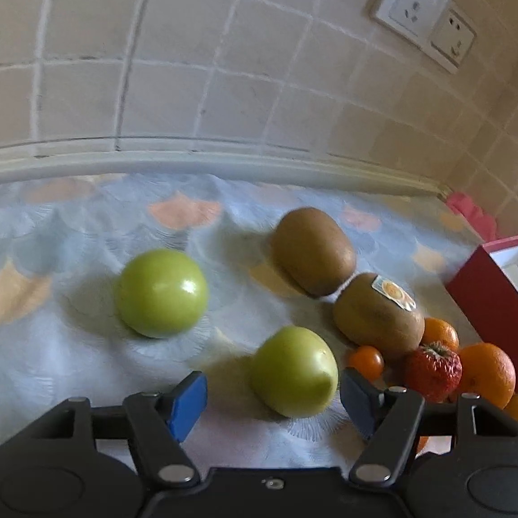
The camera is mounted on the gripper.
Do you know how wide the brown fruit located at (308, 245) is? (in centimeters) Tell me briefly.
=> 6.4 centimeters wide.
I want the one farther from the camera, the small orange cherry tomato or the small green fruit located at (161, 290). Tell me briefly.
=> It's the small orange cherry tomato.
